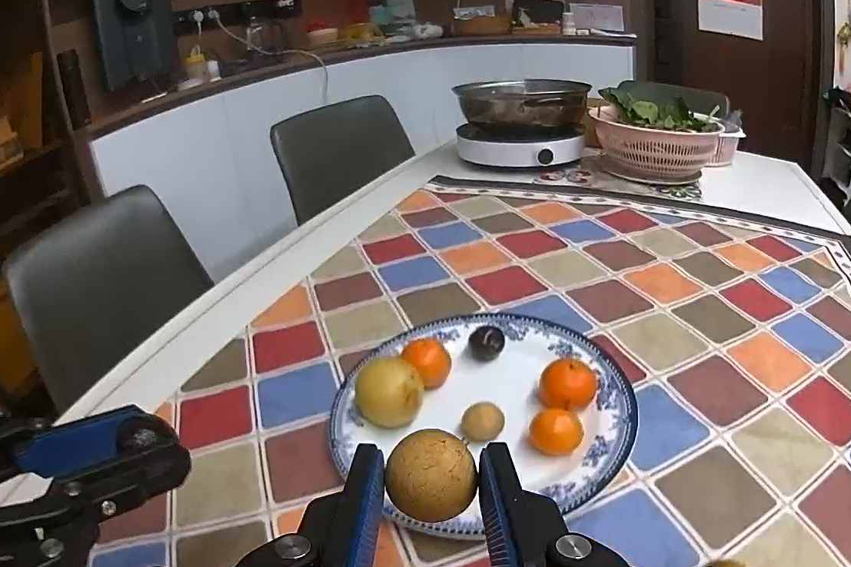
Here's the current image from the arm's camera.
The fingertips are 14.7 cm off the table.
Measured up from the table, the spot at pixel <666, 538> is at 0.0 cm.
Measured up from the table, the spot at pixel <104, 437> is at 14.7 cm.
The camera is 25.0 cm above the table.
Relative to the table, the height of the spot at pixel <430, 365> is 2.7 cm.
